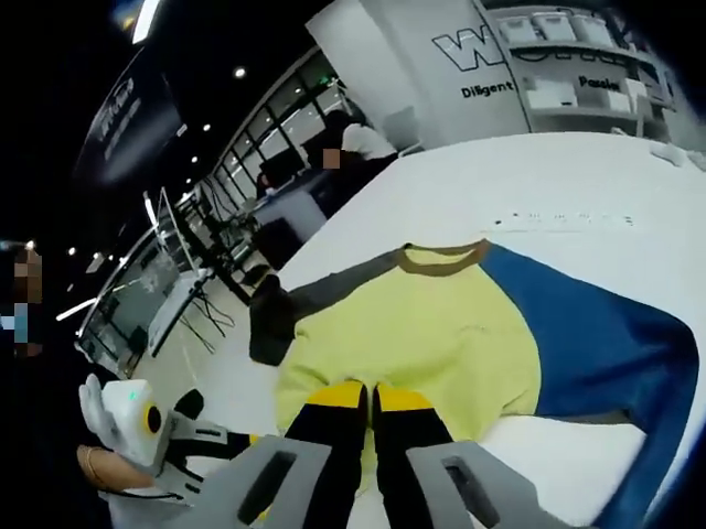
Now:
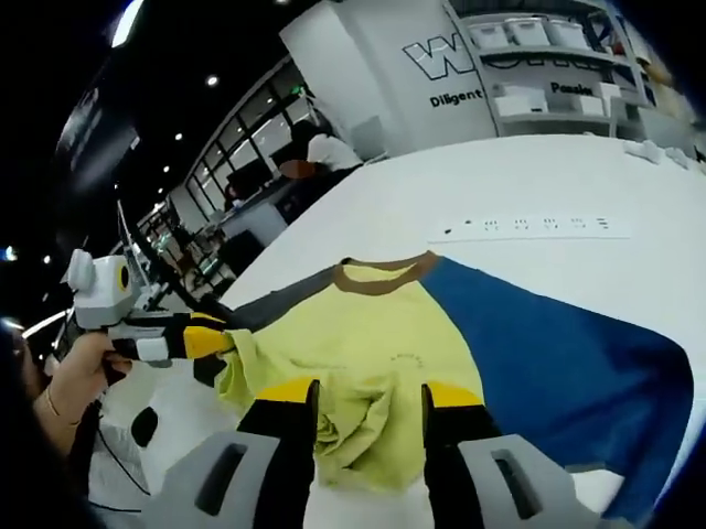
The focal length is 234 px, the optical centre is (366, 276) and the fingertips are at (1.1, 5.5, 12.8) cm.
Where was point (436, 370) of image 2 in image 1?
[499, 338]
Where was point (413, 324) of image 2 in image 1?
[476, 301]
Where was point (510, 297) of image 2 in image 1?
[553, 279]
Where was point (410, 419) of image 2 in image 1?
[481, 378]
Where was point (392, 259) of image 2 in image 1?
[451, 245]
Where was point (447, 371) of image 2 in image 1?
[508, 339]
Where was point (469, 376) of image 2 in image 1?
[526, 342]
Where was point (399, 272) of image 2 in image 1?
[460, 257]
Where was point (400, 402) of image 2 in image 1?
[472, 365]
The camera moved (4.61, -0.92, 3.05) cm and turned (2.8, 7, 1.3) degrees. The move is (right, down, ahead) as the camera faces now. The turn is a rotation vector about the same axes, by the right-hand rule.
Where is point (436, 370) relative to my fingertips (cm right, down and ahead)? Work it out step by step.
Match in image 1: (499, 338)
Lens distortion: too large to triangulate
Depth by eye ~ 16.2 cm
Right of the camera ~ 5.3 cm
Down from the camera ~ 7.2 cm
Offset = (right, down, depth) - fingertips = (5.3, 7.2, 16.2) - (1.1, 5.5, 12.8) = (4.2, 1.7, 3.4) cm
Is that point where the fingertips would close? no
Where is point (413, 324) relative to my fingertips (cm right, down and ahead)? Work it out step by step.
Match in image 1: (476, 301)
Lens distortion: too large to triangulate
Depth by eye ~ 20.6 cm
Right of the camera ~ 4.3 cm
Down from the camera ~ 4.4 cm
Offset = (right, down, depth) - fingertips = (4.3, 4.4, 20.6) - (1.1, 5.5, 12.8) = (3.2, -1.1, 7.8) cm
Is that point where the fingertips would close? no
